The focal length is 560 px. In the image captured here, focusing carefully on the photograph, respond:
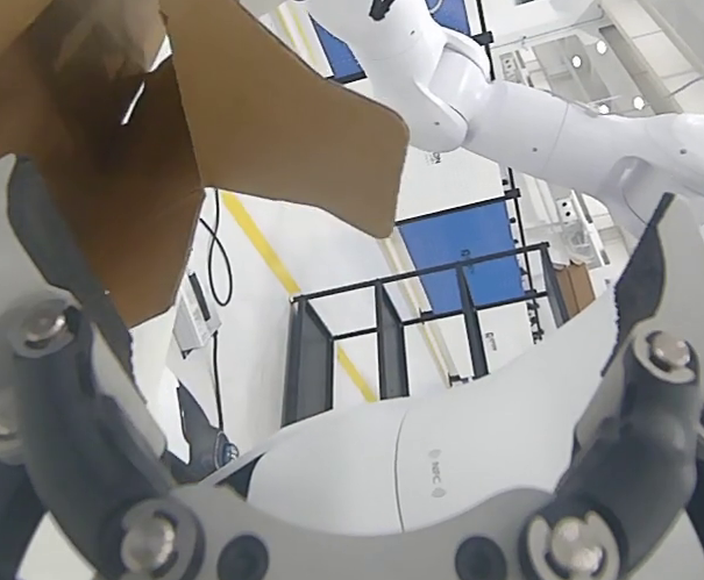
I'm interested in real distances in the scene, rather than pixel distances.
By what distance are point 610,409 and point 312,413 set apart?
2155 millimetres

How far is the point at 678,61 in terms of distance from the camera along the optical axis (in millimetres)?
5138

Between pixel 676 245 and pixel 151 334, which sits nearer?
pixel 676 245

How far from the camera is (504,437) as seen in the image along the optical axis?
483 millimetres

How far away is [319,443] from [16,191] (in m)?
0.53

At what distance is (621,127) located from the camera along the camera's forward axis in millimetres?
509

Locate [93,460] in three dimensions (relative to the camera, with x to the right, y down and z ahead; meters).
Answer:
(-0.030, 0.019, 0.069)

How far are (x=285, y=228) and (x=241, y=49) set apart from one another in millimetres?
2384

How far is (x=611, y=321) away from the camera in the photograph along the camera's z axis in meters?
0.45

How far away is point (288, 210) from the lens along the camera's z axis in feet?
8.35

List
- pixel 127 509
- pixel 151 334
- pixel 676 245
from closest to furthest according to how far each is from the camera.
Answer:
pixel 127 509 < pixel 676 245 < pixel 151 334

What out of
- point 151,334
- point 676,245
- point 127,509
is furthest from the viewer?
point 151,334

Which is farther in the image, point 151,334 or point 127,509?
point 151,334

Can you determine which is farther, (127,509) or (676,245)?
(676,245)

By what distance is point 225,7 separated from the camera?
0.10m

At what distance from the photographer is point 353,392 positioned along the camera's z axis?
2.88m

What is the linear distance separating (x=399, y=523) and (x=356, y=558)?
469 millimetres

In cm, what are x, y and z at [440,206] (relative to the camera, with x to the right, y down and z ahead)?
(65.9, -61.7, 412.1)

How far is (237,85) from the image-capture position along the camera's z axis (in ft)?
0.41

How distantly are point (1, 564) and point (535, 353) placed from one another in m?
0.49

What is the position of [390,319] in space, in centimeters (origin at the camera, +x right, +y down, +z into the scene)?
(15.0, 10.9, 224.0)

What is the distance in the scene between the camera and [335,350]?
2.54 m

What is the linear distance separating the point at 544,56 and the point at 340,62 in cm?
349.9
